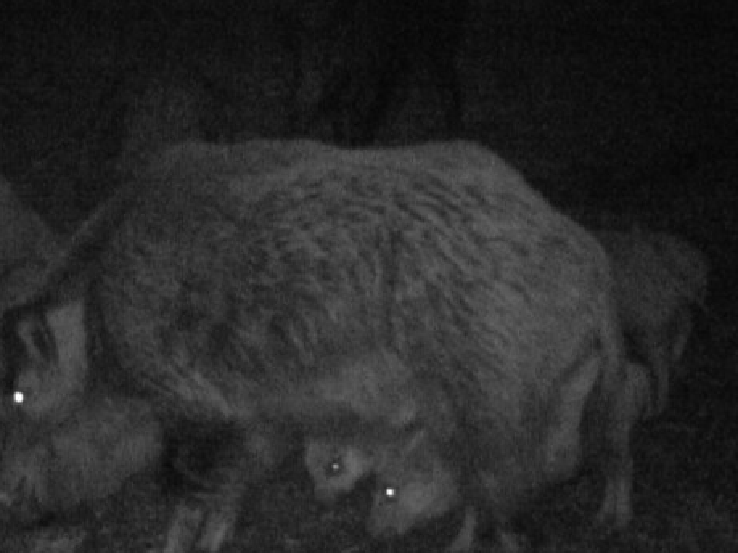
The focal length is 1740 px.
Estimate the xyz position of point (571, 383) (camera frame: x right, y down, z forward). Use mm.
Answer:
(568, 300, 4980)

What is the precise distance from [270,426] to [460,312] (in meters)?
0.80

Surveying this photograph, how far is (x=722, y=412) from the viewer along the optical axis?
7.00 metres

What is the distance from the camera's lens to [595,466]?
561 centimetres

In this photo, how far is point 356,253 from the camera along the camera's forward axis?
4.95 meters

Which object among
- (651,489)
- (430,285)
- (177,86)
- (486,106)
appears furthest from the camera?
(486,106)

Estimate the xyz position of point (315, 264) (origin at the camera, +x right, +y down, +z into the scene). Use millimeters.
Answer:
(-152, -35, 4967)

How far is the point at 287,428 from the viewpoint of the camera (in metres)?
5.32

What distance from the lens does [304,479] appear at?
20.8 ft

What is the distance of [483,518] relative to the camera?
5.14 metres

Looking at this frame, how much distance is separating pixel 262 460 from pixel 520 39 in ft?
28.1

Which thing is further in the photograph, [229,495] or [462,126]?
[462,126]

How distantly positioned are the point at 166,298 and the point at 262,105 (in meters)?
6.94

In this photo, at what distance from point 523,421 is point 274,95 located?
7.54 metres

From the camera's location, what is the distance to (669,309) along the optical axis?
680 centimetres

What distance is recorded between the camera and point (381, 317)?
4.93m

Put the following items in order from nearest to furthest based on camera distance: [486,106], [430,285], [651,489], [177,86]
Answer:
1. [430,285]
2. [651,489]
3. [177,86]
4. [486,106]

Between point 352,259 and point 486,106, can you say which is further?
point 486,106

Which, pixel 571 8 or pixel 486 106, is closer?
pixel 486 106

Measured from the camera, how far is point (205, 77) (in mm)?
10651

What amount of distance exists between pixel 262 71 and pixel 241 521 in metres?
7.18

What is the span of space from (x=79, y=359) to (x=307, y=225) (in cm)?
112

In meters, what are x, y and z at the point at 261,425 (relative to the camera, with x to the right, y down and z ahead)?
(-0.33, 0.45, 5.29)
